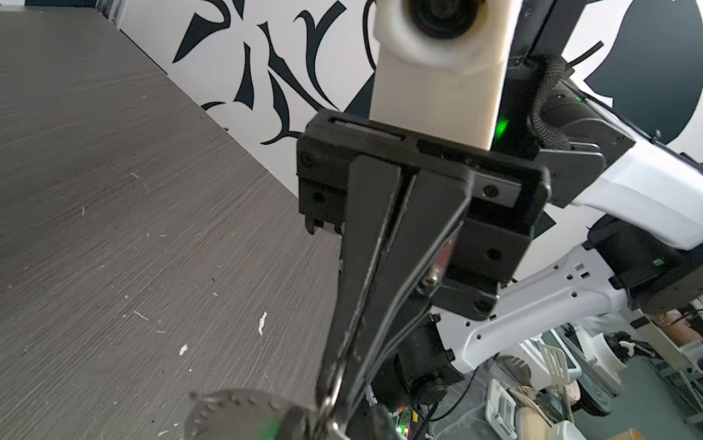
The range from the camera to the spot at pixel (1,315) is 30.3 cm.
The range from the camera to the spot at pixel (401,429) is 52.2 cm.
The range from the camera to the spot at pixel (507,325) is 43.0 cm.
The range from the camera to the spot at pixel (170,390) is 35.9 cm.
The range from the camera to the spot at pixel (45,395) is 29.2 cm.
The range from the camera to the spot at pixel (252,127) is 75.5 cm.
